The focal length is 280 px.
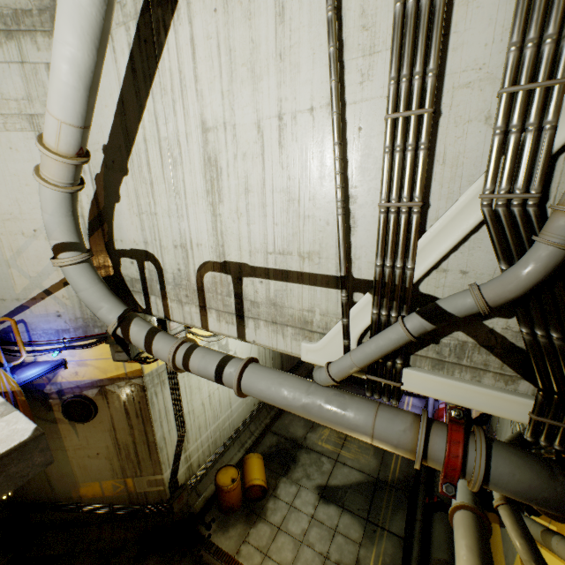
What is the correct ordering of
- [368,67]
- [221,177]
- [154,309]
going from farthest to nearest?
[154,309] > [221,177] > [368,67]

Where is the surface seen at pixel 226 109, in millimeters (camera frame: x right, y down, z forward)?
(-759, -2336, 3824)

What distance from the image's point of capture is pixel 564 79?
216 centimetres

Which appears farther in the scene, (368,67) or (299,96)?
(299,96)

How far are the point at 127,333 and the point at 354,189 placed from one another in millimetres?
4729

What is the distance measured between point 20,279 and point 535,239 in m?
8.69

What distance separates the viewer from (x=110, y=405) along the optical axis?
7.27m

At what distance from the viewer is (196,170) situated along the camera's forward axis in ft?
14.3

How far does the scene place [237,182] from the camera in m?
4.05

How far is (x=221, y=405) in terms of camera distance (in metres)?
10.0

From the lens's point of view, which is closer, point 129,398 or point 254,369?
point 254,369

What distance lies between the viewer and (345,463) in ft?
34.6

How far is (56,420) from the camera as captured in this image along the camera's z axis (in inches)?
286

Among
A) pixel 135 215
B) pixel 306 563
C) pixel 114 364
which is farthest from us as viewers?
pixel 306 563

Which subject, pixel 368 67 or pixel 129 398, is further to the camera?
pixel 129 398

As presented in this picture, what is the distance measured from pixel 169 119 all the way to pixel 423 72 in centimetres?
355

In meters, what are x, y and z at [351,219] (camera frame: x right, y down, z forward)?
(0.83, -0.76, 3.39)

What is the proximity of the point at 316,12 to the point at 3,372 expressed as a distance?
8.29 meters

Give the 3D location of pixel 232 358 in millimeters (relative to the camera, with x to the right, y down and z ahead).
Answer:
(-815, 1247, 4613)

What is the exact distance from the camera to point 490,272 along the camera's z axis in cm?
285

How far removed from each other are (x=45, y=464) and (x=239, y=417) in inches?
413

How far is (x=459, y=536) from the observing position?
4.61 meters

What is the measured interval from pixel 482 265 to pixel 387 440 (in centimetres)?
221
